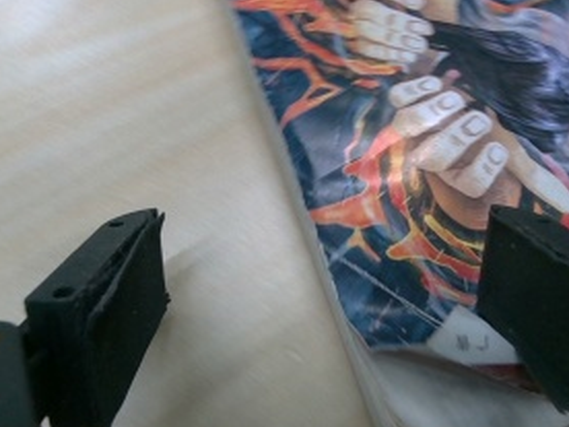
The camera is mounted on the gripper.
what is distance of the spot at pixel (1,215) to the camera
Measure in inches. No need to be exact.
approximately 5 inches
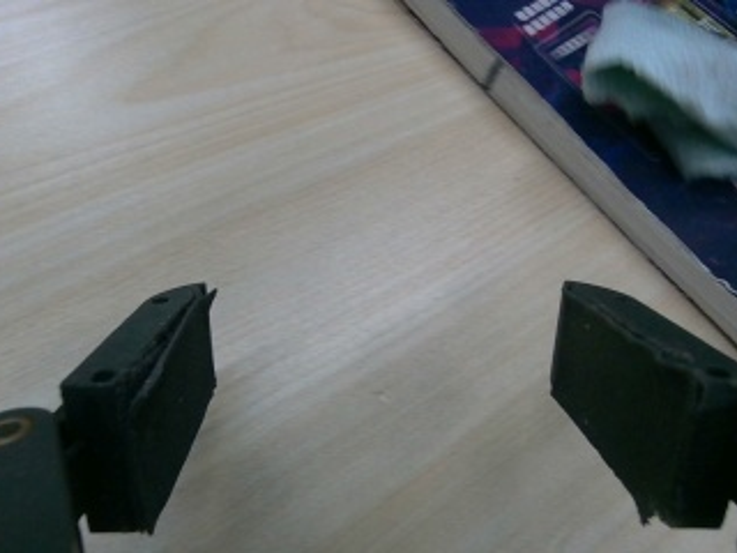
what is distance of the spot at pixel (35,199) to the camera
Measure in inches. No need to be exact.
approximately 5 inches
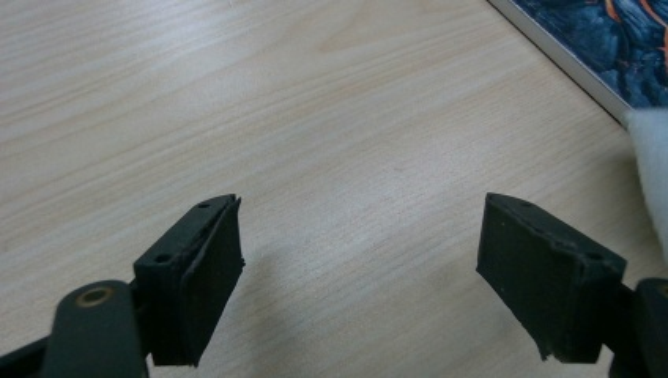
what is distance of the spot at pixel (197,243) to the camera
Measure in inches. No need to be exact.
approximately 3 inches
